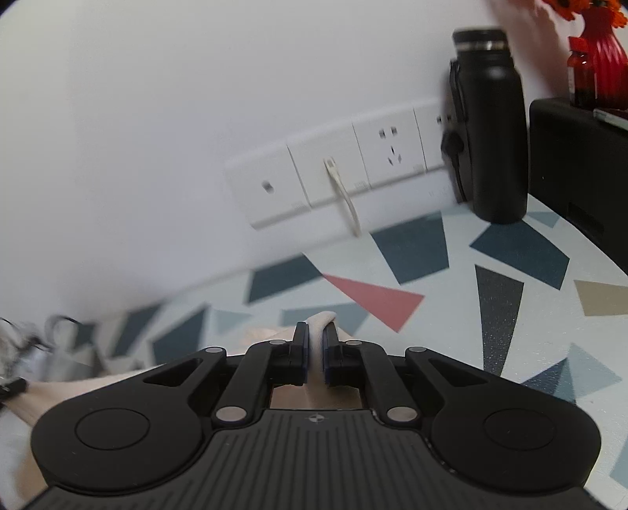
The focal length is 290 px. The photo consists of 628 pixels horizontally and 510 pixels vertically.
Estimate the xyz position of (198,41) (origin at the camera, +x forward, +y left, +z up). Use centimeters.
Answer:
(26.0, 14.2, 26.3)

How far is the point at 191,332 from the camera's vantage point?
360 millimetres

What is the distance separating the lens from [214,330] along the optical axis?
0.35m

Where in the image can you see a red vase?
[605,66]

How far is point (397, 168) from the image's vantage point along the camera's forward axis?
366mm

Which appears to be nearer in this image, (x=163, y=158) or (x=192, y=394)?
(x=192, y=394)

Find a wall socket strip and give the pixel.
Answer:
(337, 172)

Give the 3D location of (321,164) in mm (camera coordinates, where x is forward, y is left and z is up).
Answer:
(359, -7, 122)

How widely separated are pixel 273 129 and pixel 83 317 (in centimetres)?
55.6

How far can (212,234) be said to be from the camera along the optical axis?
0.40m

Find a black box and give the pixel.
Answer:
(581, 172)

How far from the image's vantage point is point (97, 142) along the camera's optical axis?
0.31m

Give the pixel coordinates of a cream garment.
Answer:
[97,383]

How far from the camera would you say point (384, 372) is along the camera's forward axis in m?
0.07

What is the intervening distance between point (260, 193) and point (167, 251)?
0.18m

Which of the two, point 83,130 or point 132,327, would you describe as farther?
point 132,327

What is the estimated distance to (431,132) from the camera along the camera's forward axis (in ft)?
1.12

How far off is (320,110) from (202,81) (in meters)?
0.15

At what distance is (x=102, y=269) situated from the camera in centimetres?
42.3

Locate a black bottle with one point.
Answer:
(490,121)

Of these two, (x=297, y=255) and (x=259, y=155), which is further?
(x=297, y=255)

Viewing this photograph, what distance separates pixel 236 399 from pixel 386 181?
363mm

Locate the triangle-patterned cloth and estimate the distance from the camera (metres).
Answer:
(509, 282), 0.255 metres
